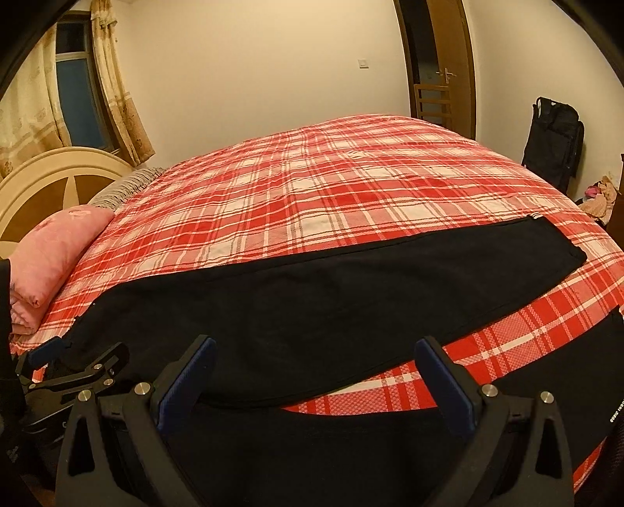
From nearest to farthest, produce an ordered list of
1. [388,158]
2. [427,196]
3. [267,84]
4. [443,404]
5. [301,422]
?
[443,404]
[301,422]
[427,196]
[388,158]
[267,84]

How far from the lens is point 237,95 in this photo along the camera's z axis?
1.483 m

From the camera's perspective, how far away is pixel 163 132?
1.393m

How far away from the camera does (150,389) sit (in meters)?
0.065

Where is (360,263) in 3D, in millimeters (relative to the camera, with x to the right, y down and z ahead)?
(52, -5, 273)

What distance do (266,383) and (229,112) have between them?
2.018 meters

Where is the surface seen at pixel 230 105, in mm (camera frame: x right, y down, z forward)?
(-675, -1300, 1514)

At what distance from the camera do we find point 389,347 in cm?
19.0

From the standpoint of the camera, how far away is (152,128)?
1.325 metres

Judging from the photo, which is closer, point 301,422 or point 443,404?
point 443,404

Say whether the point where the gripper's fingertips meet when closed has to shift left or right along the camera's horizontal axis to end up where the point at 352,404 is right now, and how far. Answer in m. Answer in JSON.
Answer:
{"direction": "right", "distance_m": 0.028}

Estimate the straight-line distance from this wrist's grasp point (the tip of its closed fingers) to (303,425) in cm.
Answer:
8.3

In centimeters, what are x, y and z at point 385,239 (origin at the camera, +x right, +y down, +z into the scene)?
(9.4, -3.8, 31.0)

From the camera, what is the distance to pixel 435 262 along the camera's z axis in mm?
255

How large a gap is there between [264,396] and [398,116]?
4.500ft

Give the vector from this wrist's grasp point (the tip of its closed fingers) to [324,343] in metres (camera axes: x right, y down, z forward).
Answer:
(0.007, 0.029, 0.075)

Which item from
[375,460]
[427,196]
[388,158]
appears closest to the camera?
[375,460]

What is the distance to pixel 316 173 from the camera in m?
0.530

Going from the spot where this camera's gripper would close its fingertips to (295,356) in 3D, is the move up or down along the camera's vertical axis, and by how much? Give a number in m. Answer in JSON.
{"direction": "down", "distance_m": 0.040}

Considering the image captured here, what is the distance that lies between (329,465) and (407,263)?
0.219 m

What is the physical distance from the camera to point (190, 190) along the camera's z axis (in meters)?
0.676

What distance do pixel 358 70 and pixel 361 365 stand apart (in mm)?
2362

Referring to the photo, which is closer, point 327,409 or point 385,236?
point 327,409

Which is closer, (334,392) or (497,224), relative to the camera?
(334,392)

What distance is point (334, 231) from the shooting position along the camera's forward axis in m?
0.346

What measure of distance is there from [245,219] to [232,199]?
5.23 inches

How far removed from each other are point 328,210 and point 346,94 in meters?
1.989
